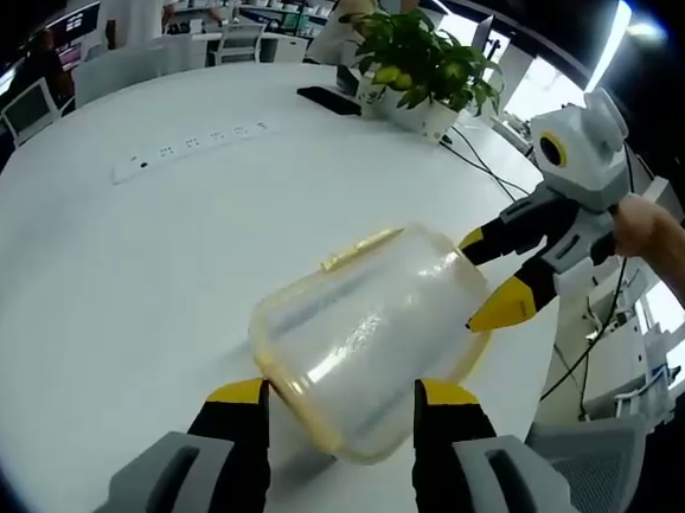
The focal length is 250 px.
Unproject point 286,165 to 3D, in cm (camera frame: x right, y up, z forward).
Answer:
(-7.7, 12.6, 32.3)

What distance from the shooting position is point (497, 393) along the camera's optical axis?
20.6 cm

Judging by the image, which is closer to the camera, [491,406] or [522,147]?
[491,406]

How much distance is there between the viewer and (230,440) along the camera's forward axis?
0.058 metres

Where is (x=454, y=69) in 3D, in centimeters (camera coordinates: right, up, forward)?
(24.2, 41.3, 39.4)

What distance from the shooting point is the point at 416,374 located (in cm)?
12.6

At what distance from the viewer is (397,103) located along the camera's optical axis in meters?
0.488

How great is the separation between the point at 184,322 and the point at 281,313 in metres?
0.107

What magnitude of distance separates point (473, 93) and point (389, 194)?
41.1 cm

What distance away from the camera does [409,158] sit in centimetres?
45.6

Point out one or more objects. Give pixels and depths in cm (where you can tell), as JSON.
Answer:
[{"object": "round white table", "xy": [111, 281]}, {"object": "potted plant", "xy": [420, 62], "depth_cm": 41.5}, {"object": "white power strip", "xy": [189, 148], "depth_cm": 29.3}, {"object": "clear plastic food container", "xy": [367, 329]}]

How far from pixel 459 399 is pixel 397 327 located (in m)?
0.059

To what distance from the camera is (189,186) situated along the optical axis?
250 millimetres

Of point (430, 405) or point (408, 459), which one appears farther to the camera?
point (408, 459)

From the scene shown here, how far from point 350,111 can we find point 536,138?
18.50 inches

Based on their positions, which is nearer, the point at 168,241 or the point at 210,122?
the point at 168,241

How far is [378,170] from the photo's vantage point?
0.386 meters

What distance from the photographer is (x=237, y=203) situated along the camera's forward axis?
25.6 cm
